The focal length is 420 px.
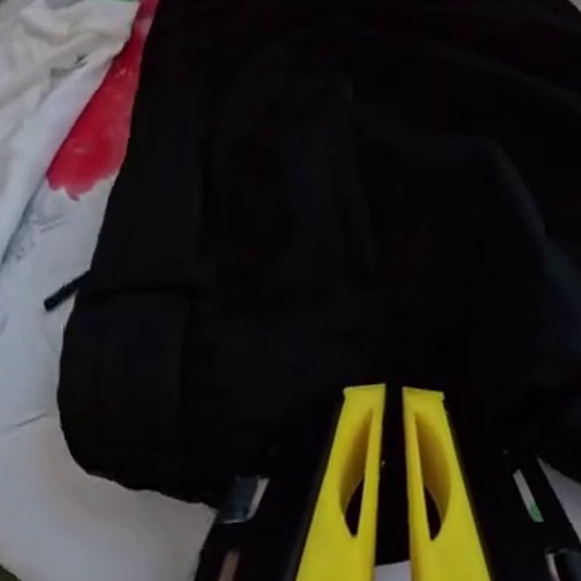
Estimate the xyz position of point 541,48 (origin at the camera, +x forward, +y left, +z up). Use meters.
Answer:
(0.199, -0.130, 0.149)

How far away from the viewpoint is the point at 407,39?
0.739 ft

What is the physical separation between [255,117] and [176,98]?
0.175ft

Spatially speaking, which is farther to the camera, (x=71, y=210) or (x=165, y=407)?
(x=71, y=210)

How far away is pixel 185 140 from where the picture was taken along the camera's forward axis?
0.225 metres

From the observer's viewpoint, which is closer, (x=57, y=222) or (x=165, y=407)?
(x=165, y=407)

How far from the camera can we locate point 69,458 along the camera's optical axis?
0.194 m

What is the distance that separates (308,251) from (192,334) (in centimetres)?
6.1

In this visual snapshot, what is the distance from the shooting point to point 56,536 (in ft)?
0.602

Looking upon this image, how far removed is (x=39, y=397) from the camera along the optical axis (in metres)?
0.208

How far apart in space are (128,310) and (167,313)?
18 millimetres

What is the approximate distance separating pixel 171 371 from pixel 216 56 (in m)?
0.186

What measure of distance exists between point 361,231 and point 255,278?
0.052 metres

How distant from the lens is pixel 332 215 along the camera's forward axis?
0.649ft

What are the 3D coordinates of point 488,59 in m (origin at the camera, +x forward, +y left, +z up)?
(0.211, -0.102, 0.139)

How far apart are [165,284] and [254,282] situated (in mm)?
39

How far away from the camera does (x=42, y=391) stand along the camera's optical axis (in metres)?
0.209

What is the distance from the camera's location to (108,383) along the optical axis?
0.166m

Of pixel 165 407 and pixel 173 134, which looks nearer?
pixel 165 407

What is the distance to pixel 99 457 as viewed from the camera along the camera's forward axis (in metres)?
0.164

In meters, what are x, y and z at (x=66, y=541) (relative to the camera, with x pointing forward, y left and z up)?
(0.182, 0.124, -0.117)
